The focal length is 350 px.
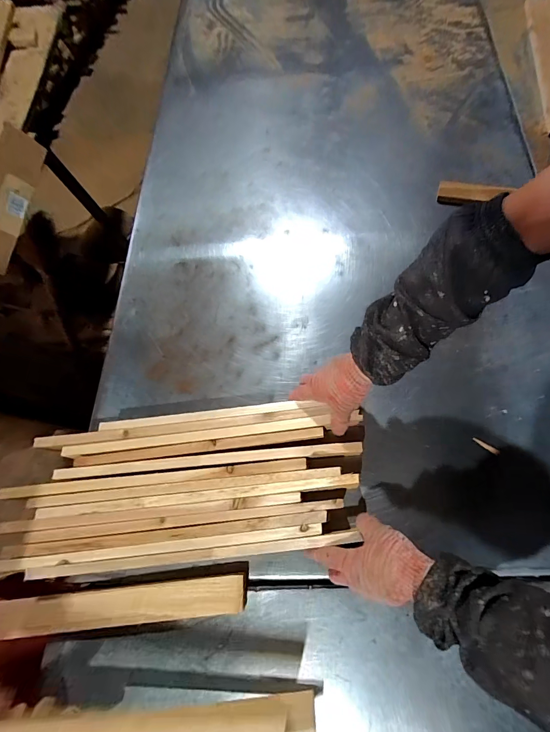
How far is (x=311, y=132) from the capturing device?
0.863 meters

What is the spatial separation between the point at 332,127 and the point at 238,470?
33.97 inches

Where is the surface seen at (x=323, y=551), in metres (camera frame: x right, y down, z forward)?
(0.075, 0.264, 0.489)

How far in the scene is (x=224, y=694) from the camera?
1.624ft

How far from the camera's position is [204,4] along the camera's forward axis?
1132mm

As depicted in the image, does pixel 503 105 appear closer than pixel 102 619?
No

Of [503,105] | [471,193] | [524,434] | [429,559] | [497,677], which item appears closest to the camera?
[497,677]

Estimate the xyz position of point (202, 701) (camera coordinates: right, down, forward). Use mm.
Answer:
(-90, 455, 493)

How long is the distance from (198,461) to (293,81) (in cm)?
100.6

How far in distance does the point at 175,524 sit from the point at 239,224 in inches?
24.30

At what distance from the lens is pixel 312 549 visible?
1.637 ft

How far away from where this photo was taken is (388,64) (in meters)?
0.892

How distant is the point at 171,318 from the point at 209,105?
0.623 m

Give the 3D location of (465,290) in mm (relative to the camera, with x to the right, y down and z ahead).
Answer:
(214, -83, 354)

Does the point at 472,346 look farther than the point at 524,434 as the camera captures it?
Yes

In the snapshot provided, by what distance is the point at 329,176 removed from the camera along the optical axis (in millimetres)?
807

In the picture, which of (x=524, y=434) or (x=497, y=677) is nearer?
(x=497, y=677)

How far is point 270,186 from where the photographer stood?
83.8 centimetres

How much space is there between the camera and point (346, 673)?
47.8 cm

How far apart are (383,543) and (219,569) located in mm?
265

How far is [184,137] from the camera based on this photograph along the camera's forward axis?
91.7cm

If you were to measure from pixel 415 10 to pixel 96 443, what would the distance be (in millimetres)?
1441

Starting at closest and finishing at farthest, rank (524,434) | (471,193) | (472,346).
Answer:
(524,434)
(472,346)
(471,193)
